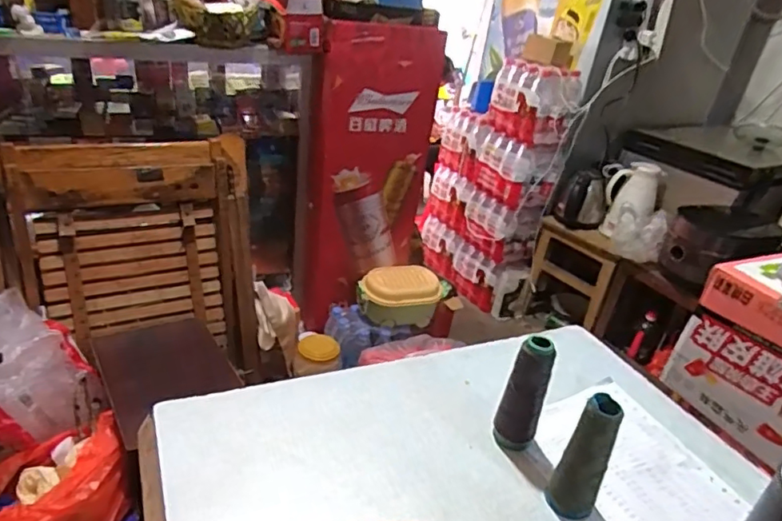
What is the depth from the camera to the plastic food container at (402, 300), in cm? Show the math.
Opposite edges: (356, 292), (448, 292)
True size across the line of sight ≈ 25.9 cm
Size in the image = 448 - 356 = 92 px
Focal length ≈ 550 px
Distance from the camera = focal length · true size / size in the image = 550 · 25.9 / 92 = 154.8 cm
